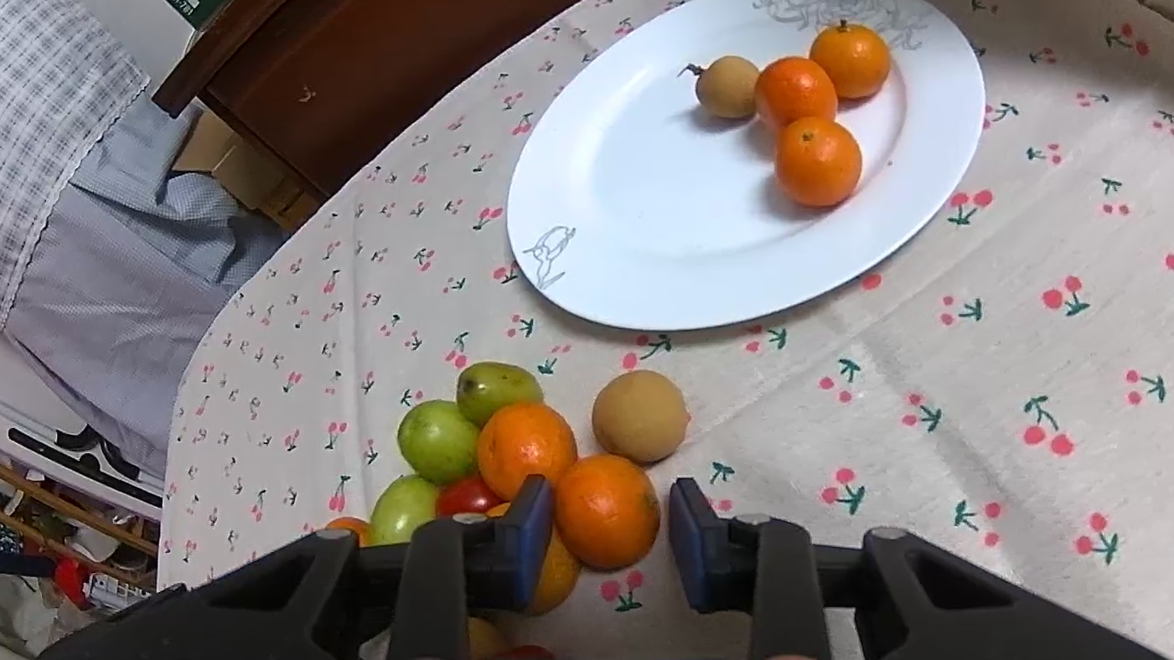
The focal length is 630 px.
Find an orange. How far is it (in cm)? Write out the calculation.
Pixel: (608, 511)
Edge pixels: (590, 455), (623, 567)
Apparent span = sqrt((623 - 590)^2 + (567 - 455)^2) = 117 px
Physical span ≈ 3.2 cm
Depth = focal length * physical span / apparent span = 630 * 3.2 / 117 = 17.2 cm
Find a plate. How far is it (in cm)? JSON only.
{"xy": [659, 218], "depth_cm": 23.4}
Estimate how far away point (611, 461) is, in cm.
16.9
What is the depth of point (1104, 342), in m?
0.128
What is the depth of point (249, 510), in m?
0.292
